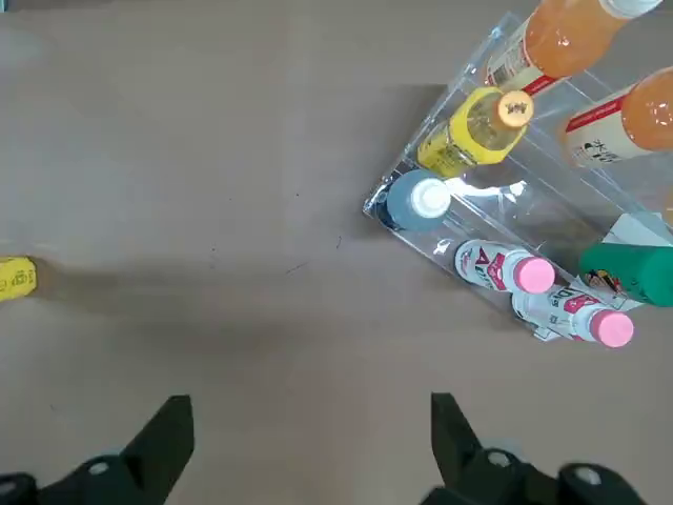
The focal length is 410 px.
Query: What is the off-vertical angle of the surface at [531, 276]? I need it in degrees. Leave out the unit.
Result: 83
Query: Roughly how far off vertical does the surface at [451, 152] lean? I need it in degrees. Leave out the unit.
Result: 2
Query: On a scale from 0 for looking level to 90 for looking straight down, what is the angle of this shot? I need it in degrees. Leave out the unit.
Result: 86
